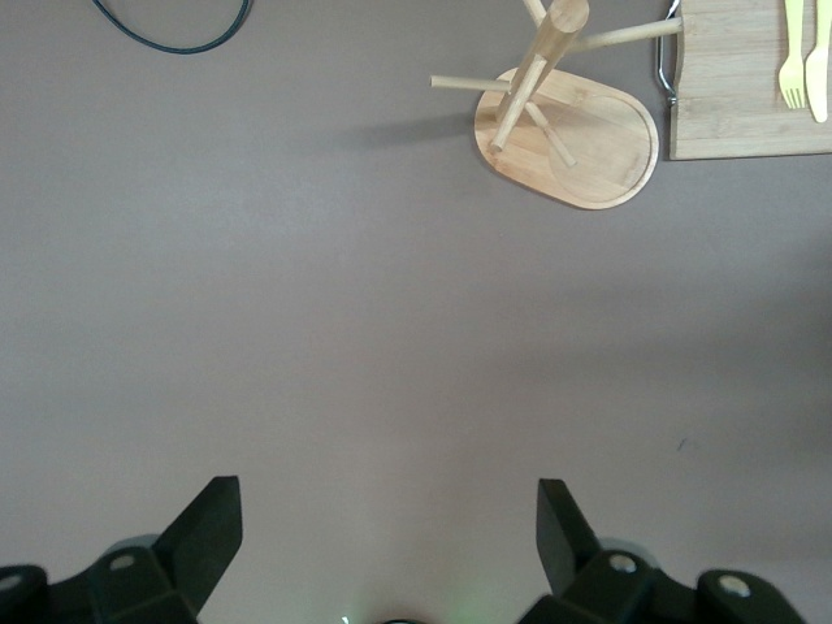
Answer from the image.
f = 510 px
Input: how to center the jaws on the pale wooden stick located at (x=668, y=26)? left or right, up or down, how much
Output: 181mm right / 246mm up
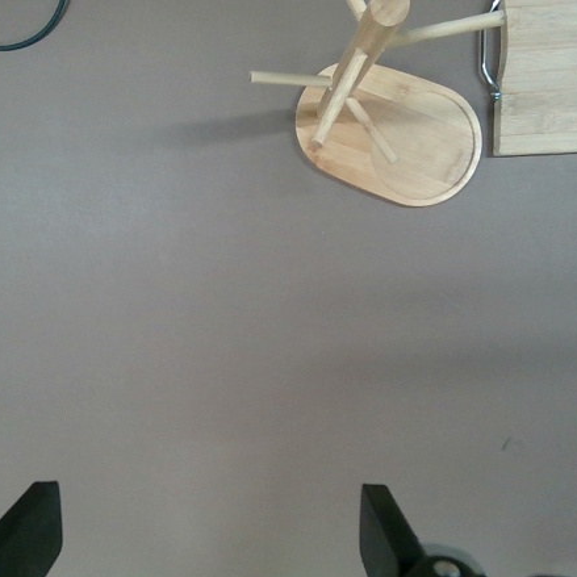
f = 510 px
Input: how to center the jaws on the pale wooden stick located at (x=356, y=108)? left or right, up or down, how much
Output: 116mm right / 232mm up
